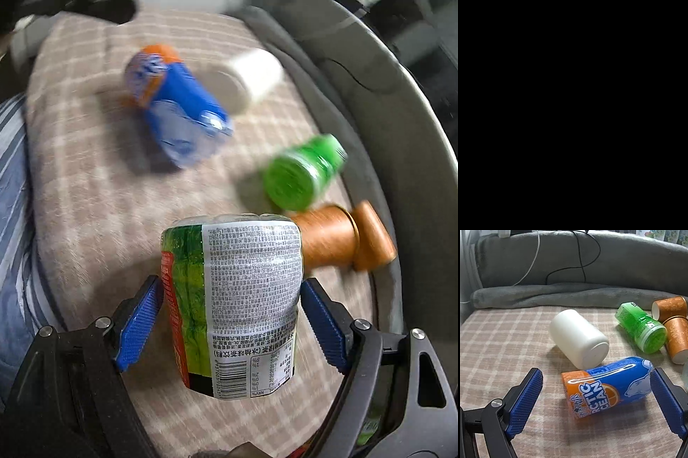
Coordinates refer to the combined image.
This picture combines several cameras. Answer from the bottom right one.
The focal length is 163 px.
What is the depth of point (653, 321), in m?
0.307
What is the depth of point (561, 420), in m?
0.199
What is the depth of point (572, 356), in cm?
25.3
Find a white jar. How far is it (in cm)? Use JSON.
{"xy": [578, 339], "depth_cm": 24.8}
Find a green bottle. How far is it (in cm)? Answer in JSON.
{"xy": [640, 330], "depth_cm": 30.4}
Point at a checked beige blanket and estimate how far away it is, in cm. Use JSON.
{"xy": [499, 351], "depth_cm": 28.7}
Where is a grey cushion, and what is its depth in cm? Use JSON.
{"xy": [599, 261], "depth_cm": 42.0}
